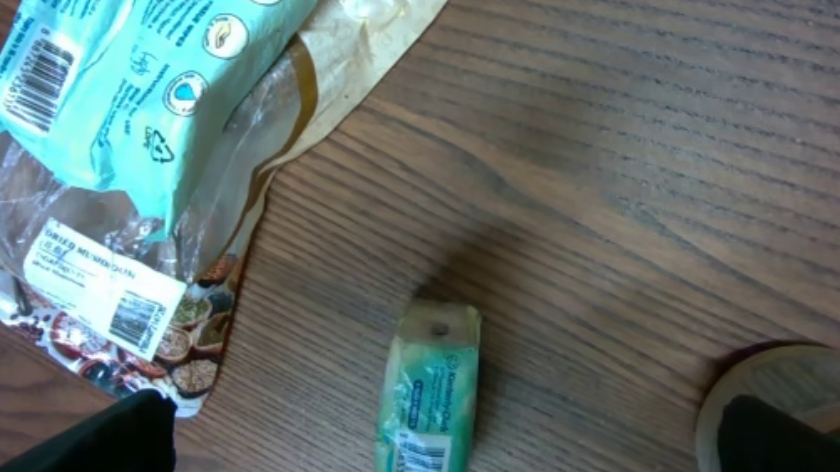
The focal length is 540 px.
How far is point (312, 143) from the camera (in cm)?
20.0
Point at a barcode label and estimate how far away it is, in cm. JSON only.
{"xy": [422, 459], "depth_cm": 15.3}
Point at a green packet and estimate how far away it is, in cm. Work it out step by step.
Position in the image: (434, 360)
Edge pixels: (380, 411), (473, 420)
Span in the image = sqrt((473 - 380)**2 + (420 - 411)**2) = 93 px
Real span ~ 2.7 cm
Depth = focal length * real span / span in the image = 540 * 2.7 / 93 = 15.7 cm
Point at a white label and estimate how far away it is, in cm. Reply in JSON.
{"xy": [114, 293], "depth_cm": 18.4}
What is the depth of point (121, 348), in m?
0.20
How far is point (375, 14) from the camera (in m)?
0.18
